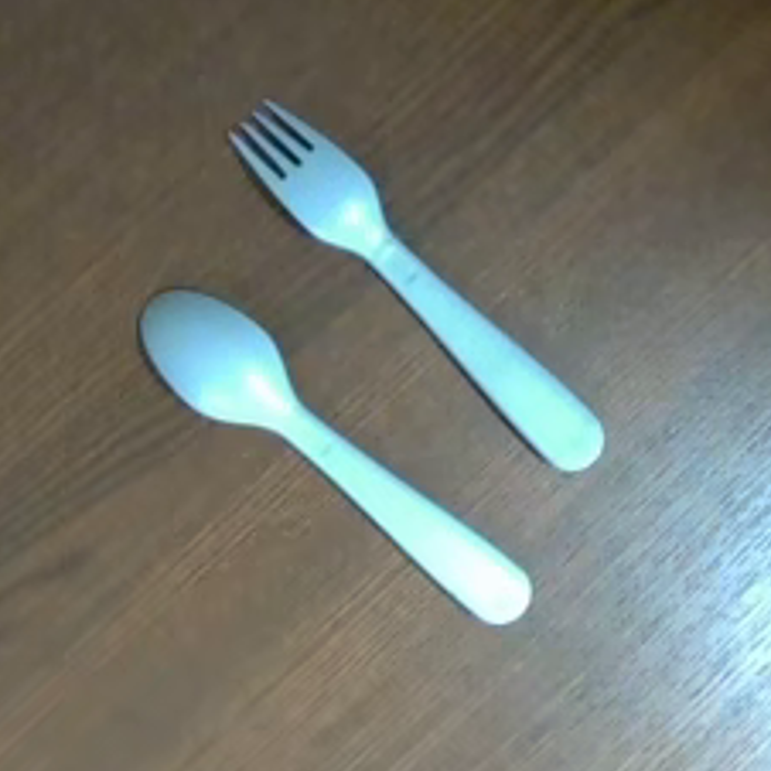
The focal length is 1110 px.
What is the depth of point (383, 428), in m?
0.37
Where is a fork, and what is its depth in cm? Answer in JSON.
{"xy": [298, 162], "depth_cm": 35.3}
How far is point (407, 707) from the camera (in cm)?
38.1
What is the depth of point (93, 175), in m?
0.35
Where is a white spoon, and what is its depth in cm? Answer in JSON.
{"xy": [213, 353], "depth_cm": 35.3}
